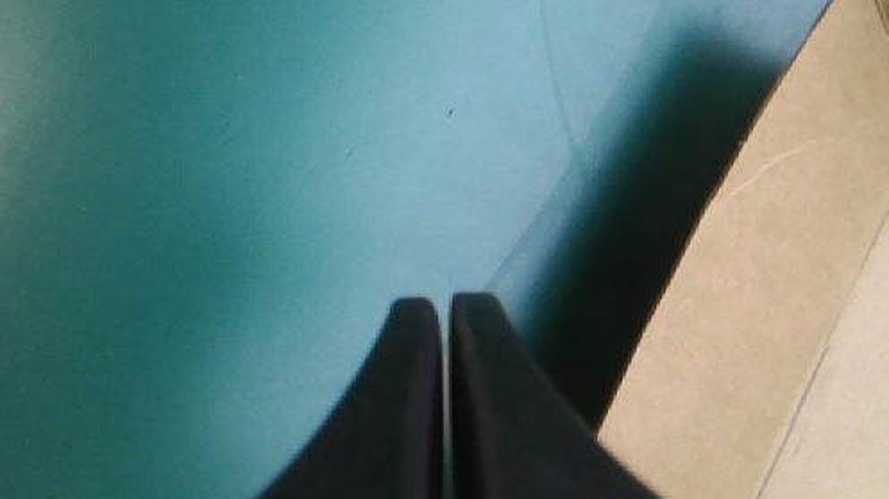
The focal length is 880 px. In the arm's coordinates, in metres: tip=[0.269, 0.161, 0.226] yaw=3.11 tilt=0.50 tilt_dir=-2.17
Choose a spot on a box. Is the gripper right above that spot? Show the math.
Box: pixel (768, 317)
Where the gripper would land: (297, 264)
Error right in the picture ≈ 0.157 m
Error up in the picture ≈ -0.025 m
Picture right, in the arm's axes = (cos(yaw), sin(yaw)) = (cos(3.11), sin(3.11)) = (-1.000, 0.032)
Picture up, in the arm's axes = (-sin(yaw), cos(yaw)) = (-0.032, -1.000)
Move = error right × picture right + error up × picture up = 0.157 × (-1.000, 0.032) + (-0.025) × (-0.032, -1.000) = (-0.156, 0.030) m
New position = tip + move = (0.269, 0.161) + (-0.156, 0.030) = (0.113, 0.191) m
Distance to move = √((-0.156)² + 0.030²) = 0.159 m
Lined up (within 0.02 m)? 0.159 ≥ 0.02, so no
